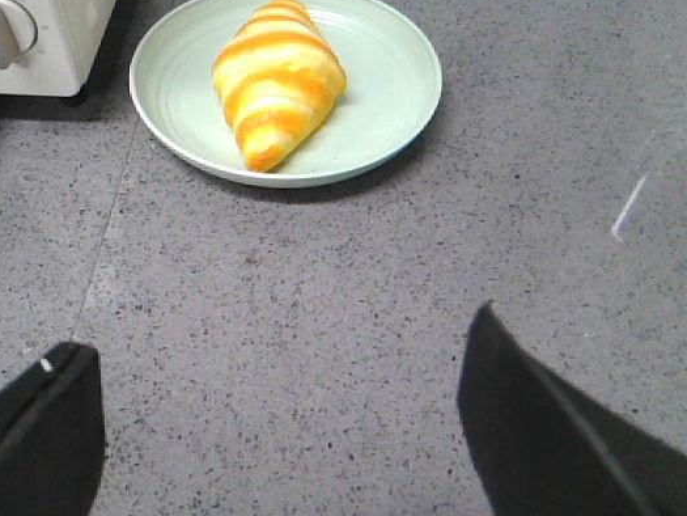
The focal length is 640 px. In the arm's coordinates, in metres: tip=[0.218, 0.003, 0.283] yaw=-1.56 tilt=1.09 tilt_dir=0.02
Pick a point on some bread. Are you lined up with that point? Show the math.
Bread: at (278, 75)
Where the gripper would land, going straight down: below the picture
Gap right in the picture ≈ 0.001 m
Gap up in the picture ≈ 0.256 m
Picture right, in the arm's axes = (cos(yaw), sin(yaw)) = (cos(-1.56), sin(-1.56)) = (0.011, -1.000)
Picture up, in the arm's axes = (-sin(yaw), cos(yaw)) = (1.000, 0.011)
Move = gap right · picture right + gap up · picture up = 0.001 · (0.011, -1.000) + 0.256 · (1.000, 0.011) = (0.256, 0.002) m
New position = tip + move = (0.218, 0.003) + (0.256, 0.002) = (0.474, 0.005) m
Distance to move = √(0.256² + 0.002²) = 0.256 m
Lined up (within 0.02 m)? 0.256 ≥ 0.02, so no
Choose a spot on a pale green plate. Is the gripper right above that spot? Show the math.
Pale green plate: at (389, 59)
Where the gripper would land, going straight down: below the picture
Gap right in the picture ≈ 0.076 m
Gap up in the picture ≈ 0.314 m
Picture right, in the arm's axes = (cos(yaw), sin(yaw)) = (cos(-1.56), sin(-1.56)) = (0.011, -1.000)
Picture up, in the arm's axes = (-sin(yaw), cos(yaw)) = (1.000, 0.011)
Move = gap right · picture right + gap up · picture up = 0.076 · (0.011, -1.000) + 0.314 · (1.000, 0.011) = (0.315, -0.073) m
New position = tip + move = (0.218, 0.003) + (0.315, -0.073) = (0.533, -0.070) m
Distance to move = √(0.315² + (-0.073)²) = 0.323 m
Lined up (within 0.02 m)? 0.323 ≥ 0.02, so no
